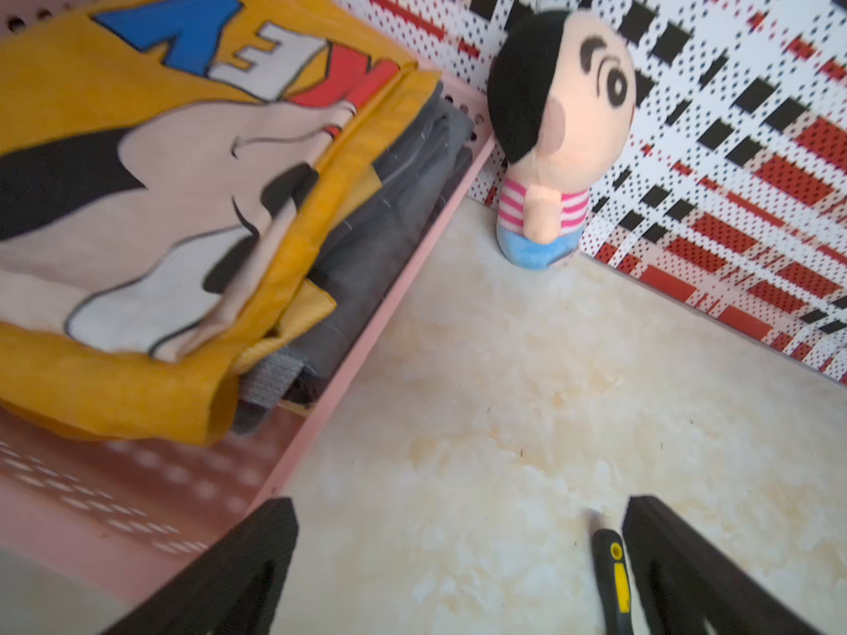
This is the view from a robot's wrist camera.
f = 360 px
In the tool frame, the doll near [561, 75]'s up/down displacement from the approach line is 0.110 metres up.
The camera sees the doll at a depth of 0.207 metres.
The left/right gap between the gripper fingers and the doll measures 0.061 metres to the right.
